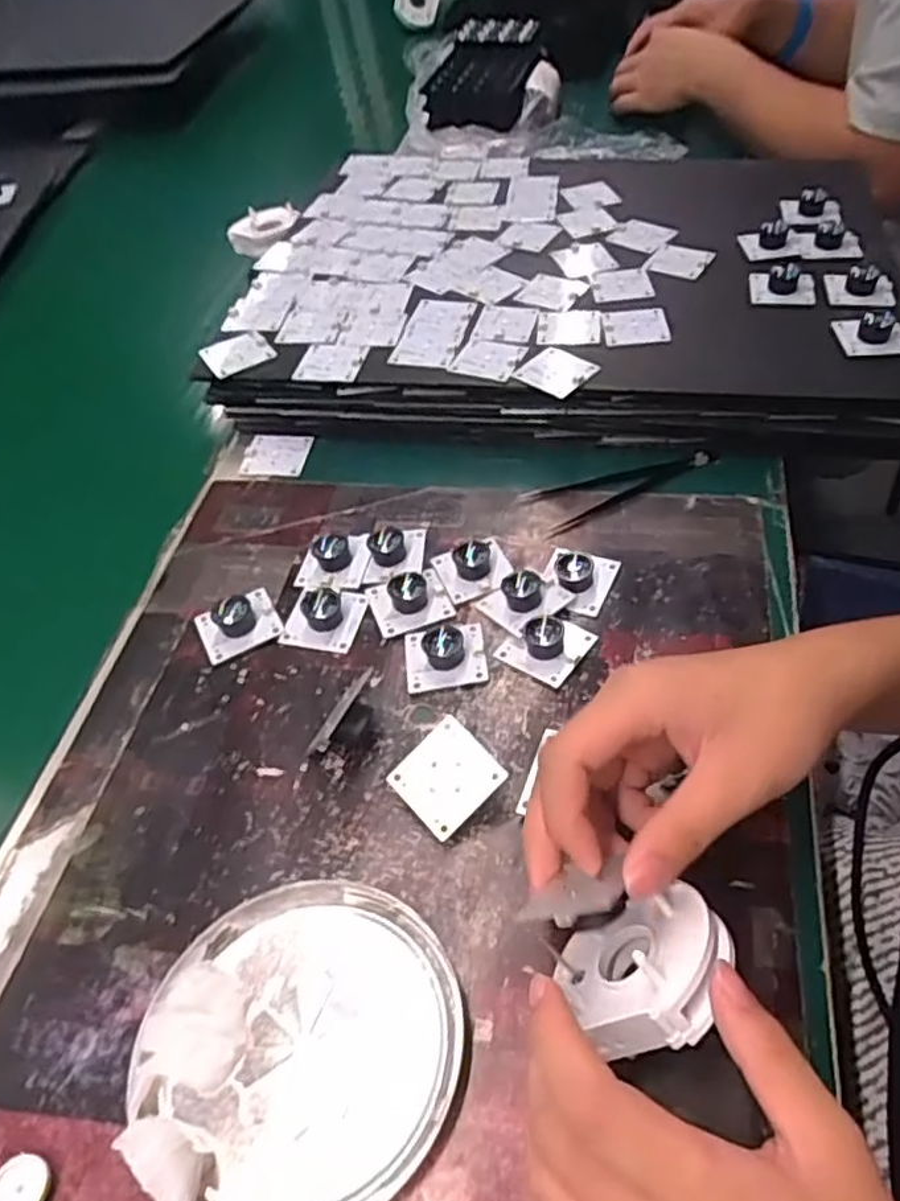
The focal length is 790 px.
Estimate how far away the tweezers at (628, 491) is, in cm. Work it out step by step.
Opposite edges: (524, 503), (698, 451)
True size across the line of sight ≈ 11.9 cm
Size in the image = √((698 − 524)² + (503 − 451)²) = 182 px
Distance from the camera = focal length × true size ÷ size in the image = 790 × 11.9 ÷ 182 = 51.7 cm
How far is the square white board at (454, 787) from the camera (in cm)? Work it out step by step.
Opposite edges: (481, 743), (412, 813)
True size across the line of sight ≈ 4.7 cm
Size in the image = √((481 − 412)² + (813 − 743)²) = 98 px
Distance from the camera = focal length × true size ÷ size in the image = 790 × 4.7 ÷ 98 = 37.9 cm
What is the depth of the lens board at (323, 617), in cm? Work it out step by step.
Opposite edges: (289, 614), (359, 627)
True size across the line of sight ≈ 4.1 cm
Size in the image = √((359 − 289)² + (627 − 614)²) = 71 px
Distance from the camera = focal length × true size ÷ size in the image = 790 × 4.1 ÷ 71 = 45.6 cm
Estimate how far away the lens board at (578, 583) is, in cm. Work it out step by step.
Opposite edges: (543, 575), (618, 575)
True size across the line of sight ≈ 4.4 cm
Size in the image = 618 − 543 = 75 px
Distance from the camera = focal length × true size ÷ size in the image = 790 × 4.4 ÷ 75 = 46.3 cm
